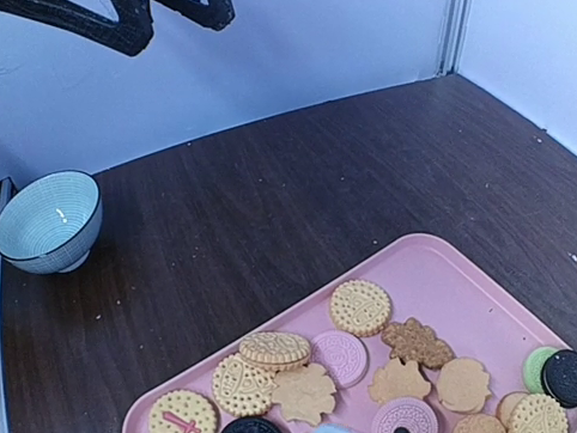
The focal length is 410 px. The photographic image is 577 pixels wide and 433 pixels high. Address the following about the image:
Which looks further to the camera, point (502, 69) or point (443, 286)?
point (502, 69)

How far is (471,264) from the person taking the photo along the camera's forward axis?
32.0cm

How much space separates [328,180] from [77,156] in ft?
1.079

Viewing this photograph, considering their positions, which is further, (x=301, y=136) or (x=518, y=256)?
(x=301, y=136)

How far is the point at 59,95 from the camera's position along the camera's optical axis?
0.423m

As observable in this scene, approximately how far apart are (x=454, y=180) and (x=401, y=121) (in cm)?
12.4

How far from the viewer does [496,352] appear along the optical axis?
273 millimetres

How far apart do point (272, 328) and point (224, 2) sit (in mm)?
222

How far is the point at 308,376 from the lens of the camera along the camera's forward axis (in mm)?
255

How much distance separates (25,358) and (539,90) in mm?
716

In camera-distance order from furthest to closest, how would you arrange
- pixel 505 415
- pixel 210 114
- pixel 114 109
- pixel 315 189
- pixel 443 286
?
pixel 210 114, pixel 114 109, pixel 315 189, pixel 443 286, pixel 505 415

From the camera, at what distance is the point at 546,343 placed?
0.270 m

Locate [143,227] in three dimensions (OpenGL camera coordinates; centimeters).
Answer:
(-14.3, -1.1, -38.3)

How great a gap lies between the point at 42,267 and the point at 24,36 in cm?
26.7

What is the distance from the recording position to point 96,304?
1.053 feet

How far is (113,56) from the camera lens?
0.428 metres

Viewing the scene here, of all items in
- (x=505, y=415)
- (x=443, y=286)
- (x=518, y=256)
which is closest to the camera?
(x=505, y=415)

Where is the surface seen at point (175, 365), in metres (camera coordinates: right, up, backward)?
(-0.086, -0.110, -0.283)

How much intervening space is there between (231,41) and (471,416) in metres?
0.480

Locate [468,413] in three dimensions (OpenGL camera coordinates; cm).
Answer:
(12.0, -13.3, -23.2)

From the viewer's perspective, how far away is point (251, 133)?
1.610ft

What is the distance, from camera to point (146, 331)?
30.3 cm

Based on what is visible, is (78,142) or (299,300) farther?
(78,142)
